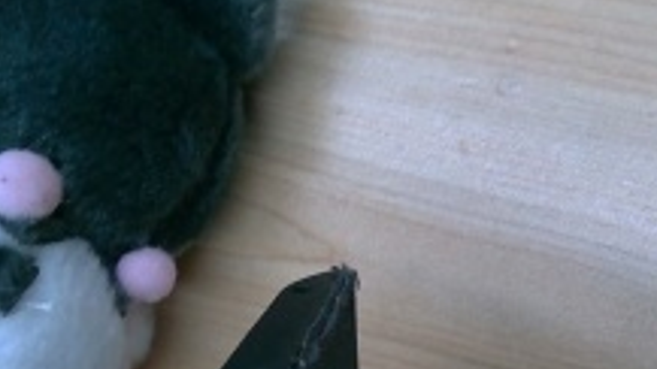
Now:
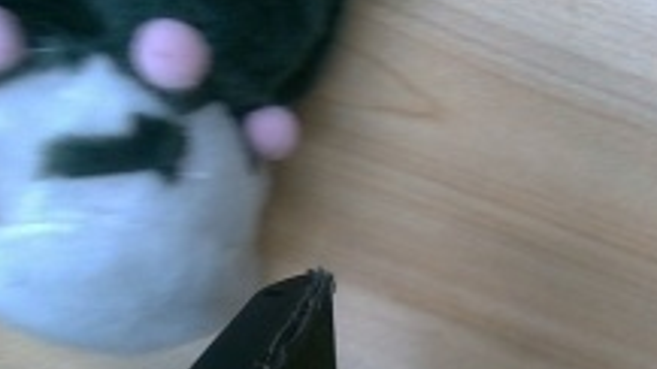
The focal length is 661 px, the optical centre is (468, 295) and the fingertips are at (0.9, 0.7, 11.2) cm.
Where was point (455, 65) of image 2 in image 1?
[351, 210]
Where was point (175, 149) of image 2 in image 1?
[14, 279]
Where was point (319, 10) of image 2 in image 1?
[196, 152]
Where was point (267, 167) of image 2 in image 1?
[145, 315]
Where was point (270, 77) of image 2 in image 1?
[143, 214]
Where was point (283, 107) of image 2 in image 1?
[159, 249]
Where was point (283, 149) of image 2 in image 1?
[157, 291]
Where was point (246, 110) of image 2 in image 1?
[118, 253]
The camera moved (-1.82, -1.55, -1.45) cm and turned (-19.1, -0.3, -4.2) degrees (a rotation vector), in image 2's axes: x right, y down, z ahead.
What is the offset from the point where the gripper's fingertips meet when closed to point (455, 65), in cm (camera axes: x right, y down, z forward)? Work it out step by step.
Same point in image 1: (351, 210)
Lens distortion: small
Corrected for the turn = (351, 210) rotated by (19.1, 0.3, 4.2) degrees = (358, -43)
Shift in y = -43 - 65 = -108 px
Pixels from centre = -43 - 295 = -338 px
Depth = (focal length × move down - pixels from centre × move ahead) / shift = (661 × (-1.55) - (-338) × (-1.45)) / (-108) = (-1024.55 - 490.1) / (-108) = -1514.65 / (-108) = 14.0 cm
Right of the camera = (x - centre x) × depth / focal length = (455 - 468) × 14.0 / 661 = -0.3 cm
Down from the camera = (y - centre y) × depth / focal length = (65 - 295) × 14.0 / 661 = -4.9 cm
From the fingertips = (right, down, depth) - fingertips = (-0.3, -4.9, 14.0) - (0.9, 0.7, 11.2) = (-1.2, -5.6, 2.8) cm
Between the fingers? no
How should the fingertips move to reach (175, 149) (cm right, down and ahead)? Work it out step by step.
Same point in image 1: (14, 279)
Lens distortion: small
Corrected for the turn = (14, 279) rotated by (19.1, 0.3, 4.2) degrees = (-4, 12)
Shift in x = -4 - 175 = -179 px
Pixels from centre = -4 - 468 = -472 px
Depth = (focal length × move right - pixels from centre × move ahead) / shift = (661 × (-1.82) - (-472) × (-1.45)) / (-179) = (-1203.02 - 684.4) / (-179) = -1887.42 / (-179) = 10.5 cm
Right of the camera = (x - centre x) × depth / focal length = (175 - 468) × 10.5 / 661 = -4.7 cm
Down from the camera = (y - centre y) × depth / focal length = (149 - 295) × 10.5 / 661 = -2.3 cm
From the fingertips = (right, down, depth) - fingertips = (-4.7, -2.3, 10.5) - (0.9, 0.7, 11.2) = (-5.6, -3.0, -0.7) cm
Between the fingers? no
